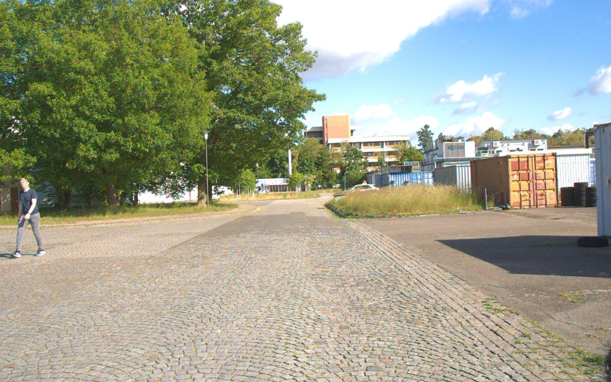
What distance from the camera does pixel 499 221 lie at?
20043 mm

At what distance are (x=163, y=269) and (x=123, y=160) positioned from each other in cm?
2033

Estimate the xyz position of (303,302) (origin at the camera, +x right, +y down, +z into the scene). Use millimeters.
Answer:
(-28, 1433, 7552)

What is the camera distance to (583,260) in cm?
1023

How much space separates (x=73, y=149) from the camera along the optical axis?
30873mm

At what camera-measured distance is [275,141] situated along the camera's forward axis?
148ft

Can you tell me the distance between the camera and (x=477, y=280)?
8.87 meters

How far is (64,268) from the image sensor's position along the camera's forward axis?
11694 millimetres

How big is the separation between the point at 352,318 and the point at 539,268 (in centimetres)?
443

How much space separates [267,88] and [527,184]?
70.6ft

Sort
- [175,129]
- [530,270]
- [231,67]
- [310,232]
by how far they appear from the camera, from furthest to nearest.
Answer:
[231,67]
[175,129]
[310,232]
[530,270]

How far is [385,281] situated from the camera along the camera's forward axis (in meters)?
9.25

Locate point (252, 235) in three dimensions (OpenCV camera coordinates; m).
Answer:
(-1.82, 1.44, 19.01)

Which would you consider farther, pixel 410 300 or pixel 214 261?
pixel 214 261

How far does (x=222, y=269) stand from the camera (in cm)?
1100

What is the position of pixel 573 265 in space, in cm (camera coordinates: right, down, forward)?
(459, 122, 964)

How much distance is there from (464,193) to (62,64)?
817 inches

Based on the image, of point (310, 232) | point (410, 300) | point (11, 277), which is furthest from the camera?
point (310, 232)

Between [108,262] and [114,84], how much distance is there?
2193 centimetres

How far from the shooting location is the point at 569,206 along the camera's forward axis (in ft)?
89.7

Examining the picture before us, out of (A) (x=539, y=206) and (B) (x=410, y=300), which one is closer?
(B) (x=410, y=300)

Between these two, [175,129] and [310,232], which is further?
[175,129]

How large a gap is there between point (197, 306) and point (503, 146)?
64.7 m
